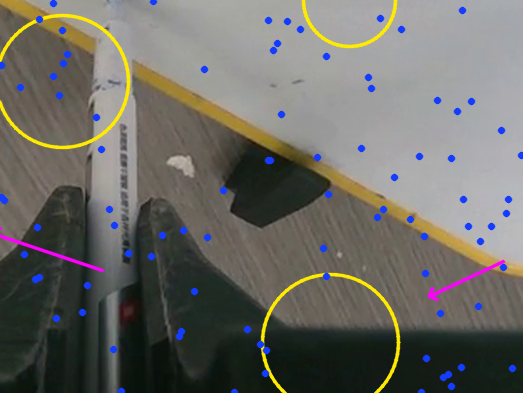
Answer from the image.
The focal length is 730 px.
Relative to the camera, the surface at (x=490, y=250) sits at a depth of 24.6 cm.
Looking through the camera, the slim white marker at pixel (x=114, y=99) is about 14.3 cm away.
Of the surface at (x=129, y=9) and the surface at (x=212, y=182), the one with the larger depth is the surface at (x=212, y=182).
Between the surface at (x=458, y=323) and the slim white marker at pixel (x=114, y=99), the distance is 19.6 cm.
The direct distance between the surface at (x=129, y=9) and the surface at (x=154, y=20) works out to 0.7 cm.
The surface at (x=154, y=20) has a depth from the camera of 17.6 cm.
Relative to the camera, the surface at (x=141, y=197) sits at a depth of 23.6 cm.
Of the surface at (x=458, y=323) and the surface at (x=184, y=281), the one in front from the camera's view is the surface at (x=184, y=281).
